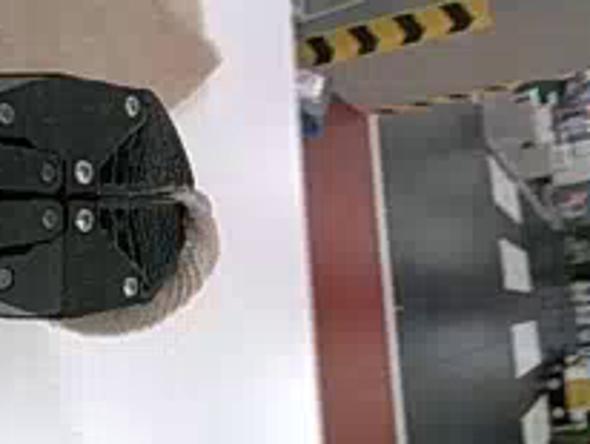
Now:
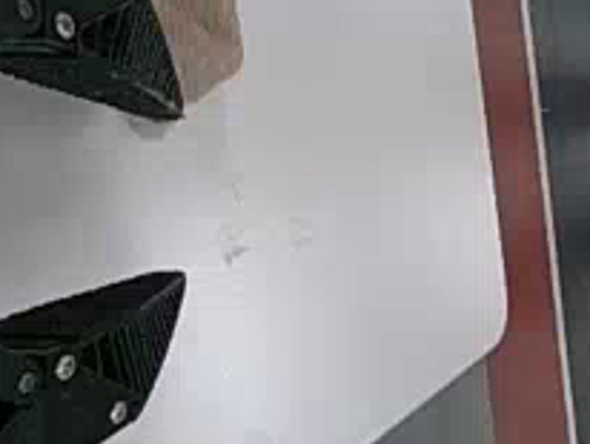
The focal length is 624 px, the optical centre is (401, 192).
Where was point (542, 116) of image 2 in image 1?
[396, 311]
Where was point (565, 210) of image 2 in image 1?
[417, 411]
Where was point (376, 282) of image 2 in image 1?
out of view
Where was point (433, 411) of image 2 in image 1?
out of view
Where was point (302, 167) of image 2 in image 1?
[104, 433]
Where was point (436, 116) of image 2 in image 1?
[264, 358]
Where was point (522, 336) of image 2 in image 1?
out of view
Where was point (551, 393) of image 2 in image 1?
out of view
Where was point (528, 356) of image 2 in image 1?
out of view
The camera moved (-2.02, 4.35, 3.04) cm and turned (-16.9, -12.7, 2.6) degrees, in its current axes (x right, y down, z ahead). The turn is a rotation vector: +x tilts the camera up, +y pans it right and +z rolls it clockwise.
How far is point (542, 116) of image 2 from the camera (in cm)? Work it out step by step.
Same point in image 1: (396, 311)
Lens distortion: small
With the camera's turn undone = (396, 311) rotated by (16.9, 12.7, -2.6) degrees = (538, 122)
Disparity in y = 122 - 116 = 6 px, too small to triangulate
Depth by eye: about 315.6 cm
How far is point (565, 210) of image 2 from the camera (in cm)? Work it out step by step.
Same point in image 1: (417, 411)
Lens distortion: small
With the camera's turn undone = (417, 411) rotated by (16.9, 12.7, -2.6) degrees = (560, 218)
Disparity in y = 218 - 210 = 8 px, too small to triangulate
Depth by eye: about 338.1 cm
